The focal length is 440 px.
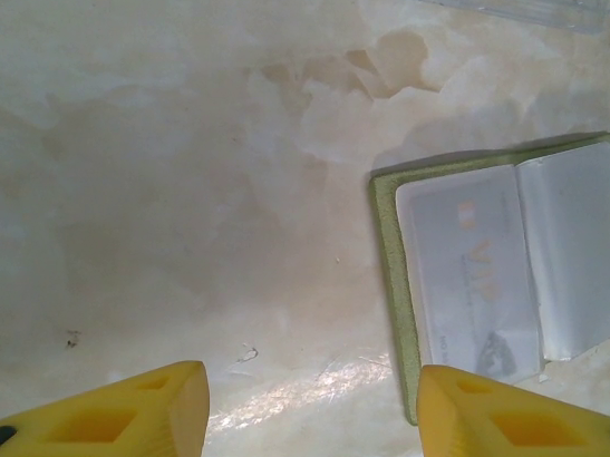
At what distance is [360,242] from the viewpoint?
17.4cm

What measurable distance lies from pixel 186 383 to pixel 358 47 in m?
0.143

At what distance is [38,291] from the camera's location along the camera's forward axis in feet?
0.429

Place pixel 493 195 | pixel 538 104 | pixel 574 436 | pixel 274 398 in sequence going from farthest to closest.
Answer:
pixel 538 104, pixel 493 195, pixel 274 398, pixel 574 436

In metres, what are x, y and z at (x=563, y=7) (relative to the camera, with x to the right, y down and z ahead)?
(0.132, -0.113, 0.220)

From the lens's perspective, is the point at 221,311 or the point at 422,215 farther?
the point at 422,215

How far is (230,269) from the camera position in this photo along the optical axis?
0.504 feet

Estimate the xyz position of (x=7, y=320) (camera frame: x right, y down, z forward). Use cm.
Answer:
(-8.7, 2.7, 12.8)

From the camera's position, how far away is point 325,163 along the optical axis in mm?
168

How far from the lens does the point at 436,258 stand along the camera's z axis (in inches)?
7.03

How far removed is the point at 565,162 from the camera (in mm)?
203

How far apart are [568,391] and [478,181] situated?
5.00 inches

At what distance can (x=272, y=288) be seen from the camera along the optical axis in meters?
0.160

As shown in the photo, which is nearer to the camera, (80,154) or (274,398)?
(80,154)

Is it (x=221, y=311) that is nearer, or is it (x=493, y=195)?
(x=221, y=311)

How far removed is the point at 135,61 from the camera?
14.1 centimetres

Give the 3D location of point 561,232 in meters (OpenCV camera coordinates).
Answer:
(0.120, 0.002, 0.203)

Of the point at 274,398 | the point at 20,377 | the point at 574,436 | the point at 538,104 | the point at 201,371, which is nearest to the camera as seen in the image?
the point at 574,436

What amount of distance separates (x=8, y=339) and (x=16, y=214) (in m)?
0.037

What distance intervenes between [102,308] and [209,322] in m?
0.034

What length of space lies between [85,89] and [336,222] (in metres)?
0.096

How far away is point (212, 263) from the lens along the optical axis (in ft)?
0.497

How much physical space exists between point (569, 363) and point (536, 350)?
4.4cm
